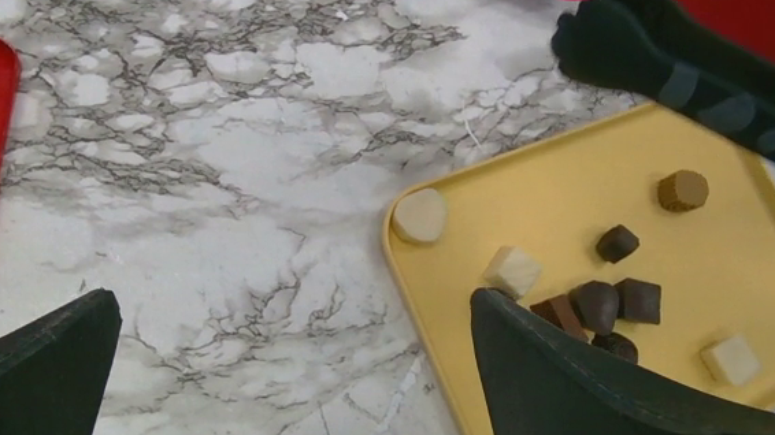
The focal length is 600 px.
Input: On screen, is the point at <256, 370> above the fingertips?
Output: No.
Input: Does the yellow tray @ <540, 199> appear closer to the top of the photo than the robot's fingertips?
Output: Yes.
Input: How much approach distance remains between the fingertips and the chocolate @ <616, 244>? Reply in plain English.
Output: Along the gripper's pointing direction, the chocolate @ <616, 244> lies ahead of the fingertips by 0.154 m.
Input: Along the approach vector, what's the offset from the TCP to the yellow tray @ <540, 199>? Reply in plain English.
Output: Projected onto the approach axis, the distance from the fingertips to the yellow tray @ <540, 199> comes to 0.188 m.
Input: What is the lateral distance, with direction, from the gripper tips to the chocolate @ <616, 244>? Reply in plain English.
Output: The horizontal offset in the image from the tool tip to the chocolate @ <616, 244> is 0.200 m right.
